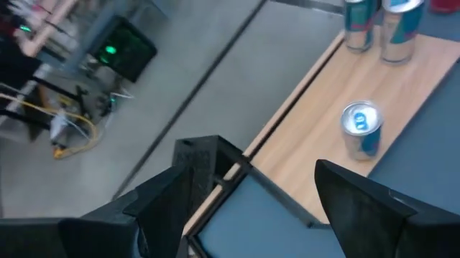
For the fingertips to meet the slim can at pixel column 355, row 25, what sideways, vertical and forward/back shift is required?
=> Right: 21.3cm / up: 9.4cm / forward: 36.7cm
